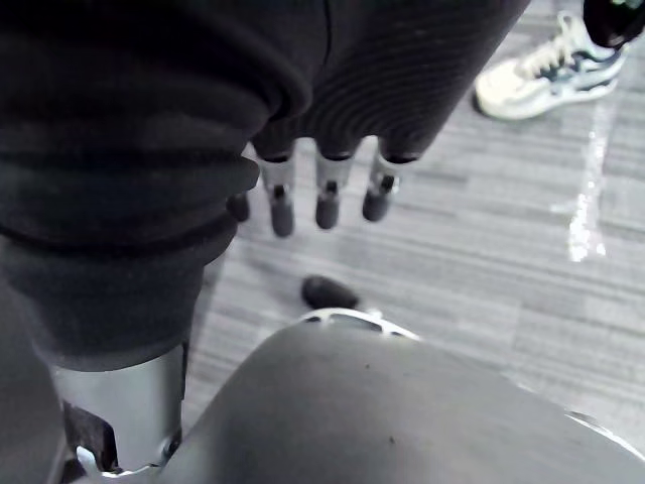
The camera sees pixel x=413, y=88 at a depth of 7.5 centimetres.
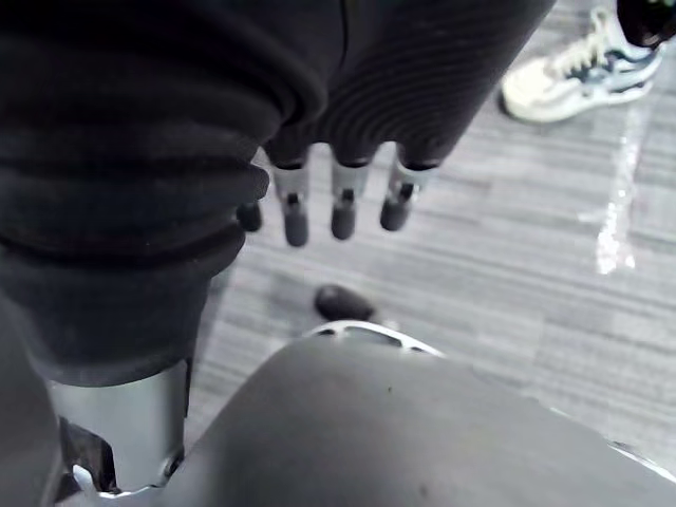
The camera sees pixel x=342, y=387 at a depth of 13.3 centimetres.
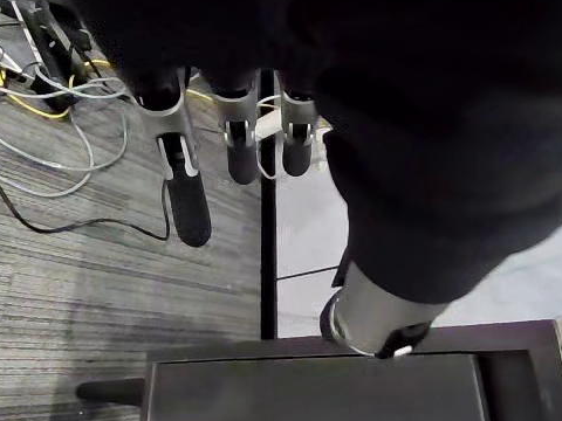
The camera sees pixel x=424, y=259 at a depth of 6.8 centimetres.
